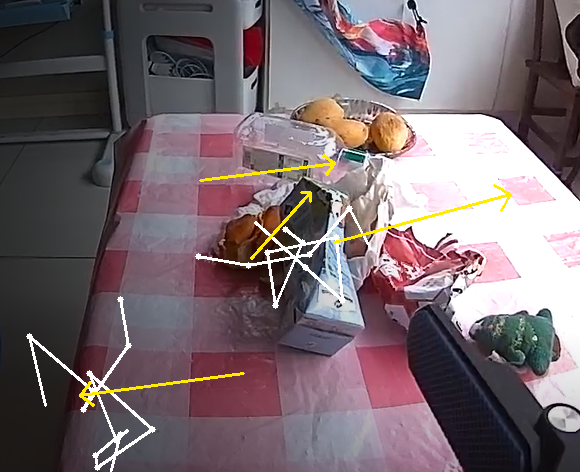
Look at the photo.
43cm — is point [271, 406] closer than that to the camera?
yes
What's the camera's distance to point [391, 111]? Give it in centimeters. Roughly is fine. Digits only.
61
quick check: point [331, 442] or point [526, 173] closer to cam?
point [331, 442]
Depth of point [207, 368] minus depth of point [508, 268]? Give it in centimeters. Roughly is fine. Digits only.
-10
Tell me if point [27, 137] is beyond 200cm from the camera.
no
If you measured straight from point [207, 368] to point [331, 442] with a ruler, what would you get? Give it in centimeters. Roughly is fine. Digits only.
10
